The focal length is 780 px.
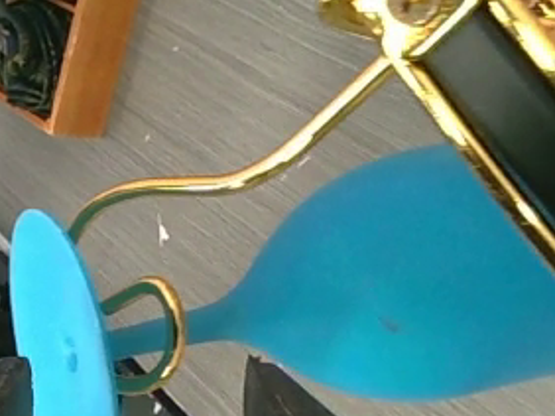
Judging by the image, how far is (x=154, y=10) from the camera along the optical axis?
0.547 meters

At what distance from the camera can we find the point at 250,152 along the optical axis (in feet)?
1.643

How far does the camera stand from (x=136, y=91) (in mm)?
561

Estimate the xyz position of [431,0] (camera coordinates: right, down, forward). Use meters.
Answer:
(0.020, -0.028, 0.112)

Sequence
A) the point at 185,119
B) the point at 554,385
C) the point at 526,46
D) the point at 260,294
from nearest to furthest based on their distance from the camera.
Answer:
the point at 526,46
the point at 260,294
the point at 554,385
the point at 185,119

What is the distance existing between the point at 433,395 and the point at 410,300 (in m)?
0.036

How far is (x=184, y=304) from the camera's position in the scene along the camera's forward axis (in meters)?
0.538

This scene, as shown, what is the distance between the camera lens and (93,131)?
1.889 feet

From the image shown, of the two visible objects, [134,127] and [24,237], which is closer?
[24,237]

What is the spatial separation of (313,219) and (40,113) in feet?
1.222

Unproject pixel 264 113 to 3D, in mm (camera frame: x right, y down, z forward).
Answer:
(-9, -58, 493)

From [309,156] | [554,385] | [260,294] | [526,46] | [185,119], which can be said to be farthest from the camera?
[185,119]

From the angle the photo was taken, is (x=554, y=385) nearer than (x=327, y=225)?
No

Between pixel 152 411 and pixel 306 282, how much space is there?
37.0 centimetres

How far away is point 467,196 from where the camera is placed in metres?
0.239

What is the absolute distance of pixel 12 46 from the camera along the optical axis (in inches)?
21.28

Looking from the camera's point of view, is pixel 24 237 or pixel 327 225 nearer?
pixel 24 237

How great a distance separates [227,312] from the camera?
0.228 m

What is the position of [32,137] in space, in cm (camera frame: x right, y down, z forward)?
(-20.7, -6.1, 63.9)

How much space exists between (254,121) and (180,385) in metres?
0.194

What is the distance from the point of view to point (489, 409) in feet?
1.350

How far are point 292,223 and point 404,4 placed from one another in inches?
5.45
